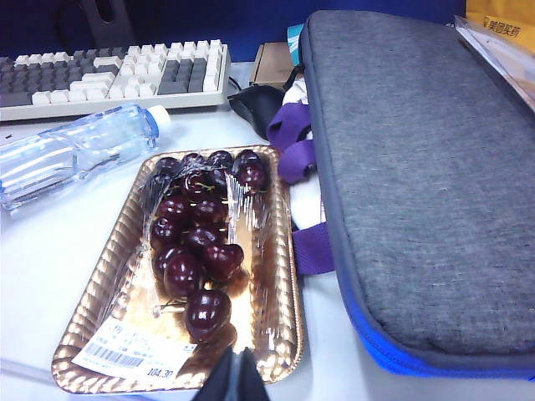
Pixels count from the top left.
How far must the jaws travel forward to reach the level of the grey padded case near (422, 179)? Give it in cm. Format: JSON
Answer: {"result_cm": 15.4}
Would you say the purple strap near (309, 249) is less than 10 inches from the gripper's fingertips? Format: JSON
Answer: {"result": true}
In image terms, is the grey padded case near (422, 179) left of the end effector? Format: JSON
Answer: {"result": false}
